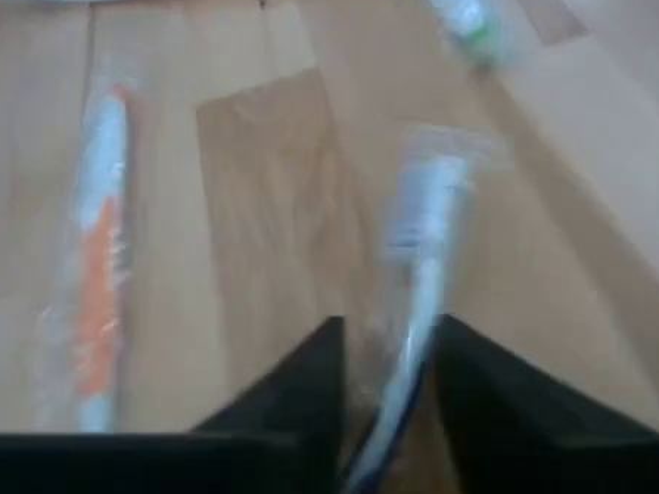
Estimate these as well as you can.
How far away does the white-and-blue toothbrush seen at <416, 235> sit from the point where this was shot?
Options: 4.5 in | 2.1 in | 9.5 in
4.5 in
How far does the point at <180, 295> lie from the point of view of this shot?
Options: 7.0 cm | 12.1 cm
12.1 cm
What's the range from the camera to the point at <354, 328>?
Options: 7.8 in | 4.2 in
4.2 in
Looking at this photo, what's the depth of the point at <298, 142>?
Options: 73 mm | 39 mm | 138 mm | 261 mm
138 mm
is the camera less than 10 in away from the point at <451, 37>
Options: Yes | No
Yes
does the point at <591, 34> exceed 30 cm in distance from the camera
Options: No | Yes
No
